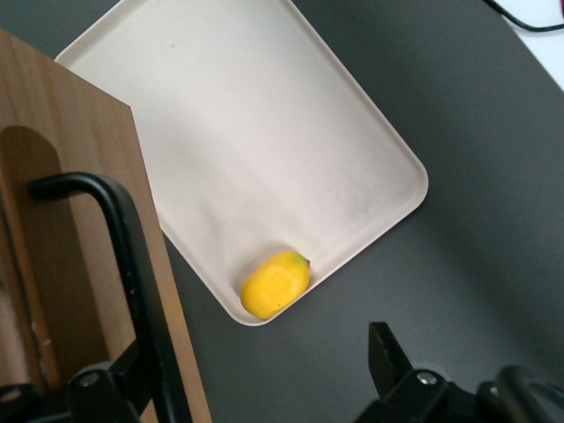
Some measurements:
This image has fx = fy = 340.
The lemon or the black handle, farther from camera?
lemon
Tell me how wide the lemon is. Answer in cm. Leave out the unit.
4.8
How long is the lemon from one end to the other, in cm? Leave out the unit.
8.3
